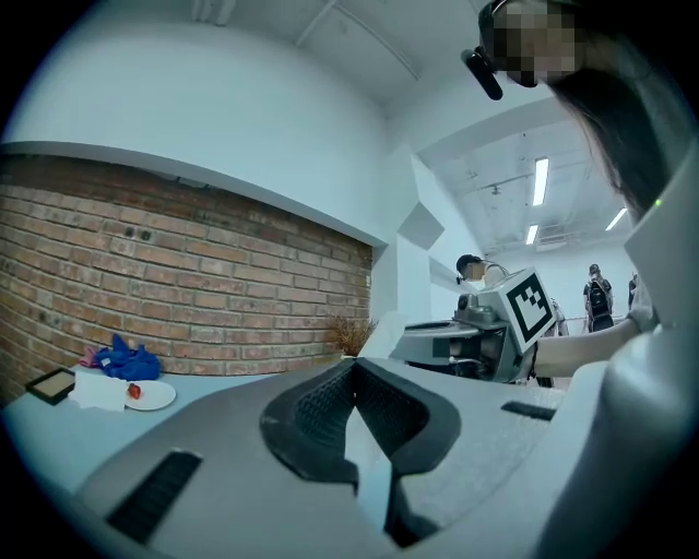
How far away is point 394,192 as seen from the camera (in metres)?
0.95

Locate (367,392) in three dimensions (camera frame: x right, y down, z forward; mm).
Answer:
(10, 68, 87)

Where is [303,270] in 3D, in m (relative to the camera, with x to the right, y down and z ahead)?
(-0.218, -0.039, 0.725)

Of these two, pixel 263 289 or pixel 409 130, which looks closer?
pixel 263 289

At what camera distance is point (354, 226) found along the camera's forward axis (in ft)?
2.54

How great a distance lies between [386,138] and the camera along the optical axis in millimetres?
1174

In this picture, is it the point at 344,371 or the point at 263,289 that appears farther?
the point at 263,289

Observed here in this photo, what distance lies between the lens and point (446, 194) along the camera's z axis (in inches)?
85.19

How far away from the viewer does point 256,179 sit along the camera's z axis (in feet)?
1.59

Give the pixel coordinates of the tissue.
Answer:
(378,334)

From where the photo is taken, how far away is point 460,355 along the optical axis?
131 mm

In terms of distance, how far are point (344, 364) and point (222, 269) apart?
621mm

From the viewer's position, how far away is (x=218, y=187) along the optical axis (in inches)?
18.30

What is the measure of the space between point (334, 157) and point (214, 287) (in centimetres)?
81.6

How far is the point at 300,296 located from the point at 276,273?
143 millimetres

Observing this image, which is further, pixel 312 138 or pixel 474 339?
pixel 312 138

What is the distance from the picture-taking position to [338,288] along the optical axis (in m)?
0.84

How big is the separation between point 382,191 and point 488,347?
1.07 m
